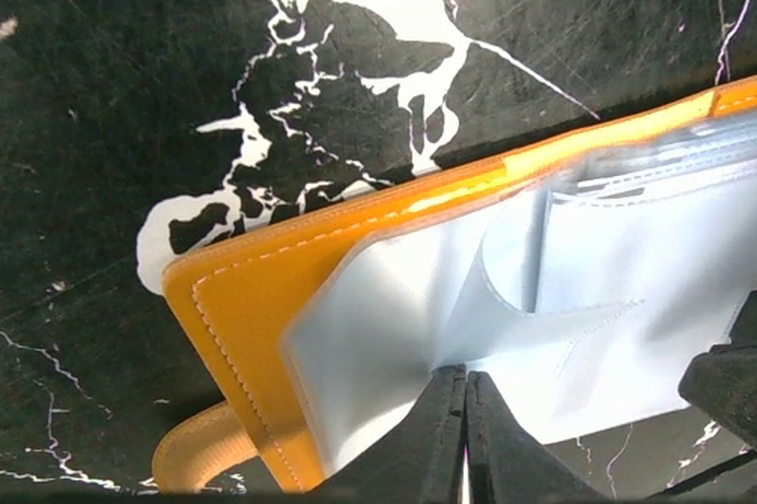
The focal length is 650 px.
L/R offset from the fingertips to the wallet @ [557, 265] (m; use signs: + is left)	-0.020
remaining gripper advance to the wallet @ [557, 265] (m)	0.009
